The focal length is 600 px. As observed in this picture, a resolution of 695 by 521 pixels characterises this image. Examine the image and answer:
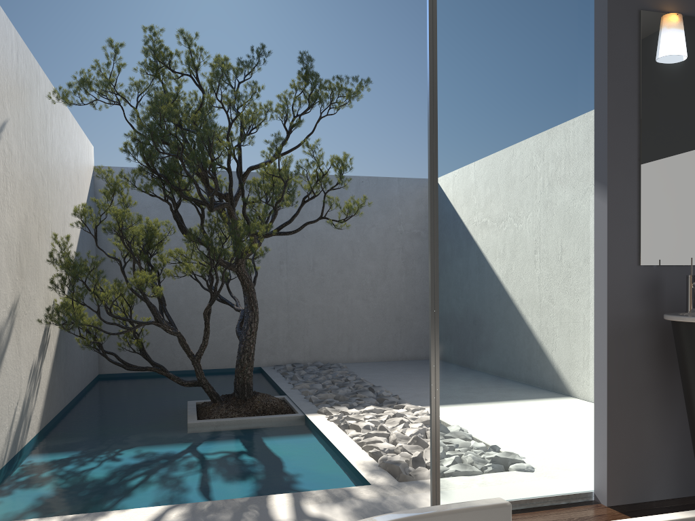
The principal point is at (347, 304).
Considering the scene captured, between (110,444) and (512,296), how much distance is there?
3.25m

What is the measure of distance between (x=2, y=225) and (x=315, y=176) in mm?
2250

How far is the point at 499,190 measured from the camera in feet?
9.67

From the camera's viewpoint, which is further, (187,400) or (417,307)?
(417,307)

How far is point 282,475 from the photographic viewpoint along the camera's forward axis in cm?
374

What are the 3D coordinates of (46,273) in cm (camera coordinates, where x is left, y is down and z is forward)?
(256, -26, 511)

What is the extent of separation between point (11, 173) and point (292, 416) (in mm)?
2877

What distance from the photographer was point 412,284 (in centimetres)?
909

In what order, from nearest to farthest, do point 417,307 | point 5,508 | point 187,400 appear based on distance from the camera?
point 5,508
point 187,400
point 417,307

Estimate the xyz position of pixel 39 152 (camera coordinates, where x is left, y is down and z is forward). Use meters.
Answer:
(2.53, -1.25, 4.93)

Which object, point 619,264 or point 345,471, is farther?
point 345,471

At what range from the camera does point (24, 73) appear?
453cm

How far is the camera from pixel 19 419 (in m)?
4.21

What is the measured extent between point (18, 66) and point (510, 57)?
3.53 m

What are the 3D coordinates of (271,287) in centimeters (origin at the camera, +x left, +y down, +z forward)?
(108, -24, 854)

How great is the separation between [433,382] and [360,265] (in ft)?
19.9

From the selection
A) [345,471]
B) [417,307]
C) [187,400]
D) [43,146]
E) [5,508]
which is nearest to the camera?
[5,508]

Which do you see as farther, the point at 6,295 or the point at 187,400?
the point at 187,400

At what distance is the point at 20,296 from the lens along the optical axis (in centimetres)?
431

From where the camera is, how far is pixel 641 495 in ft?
10.1

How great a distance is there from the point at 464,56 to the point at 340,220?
2.08m

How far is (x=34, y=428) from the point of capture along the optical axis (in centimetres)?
462

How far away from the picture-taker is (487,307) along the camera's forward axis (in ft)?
9.66
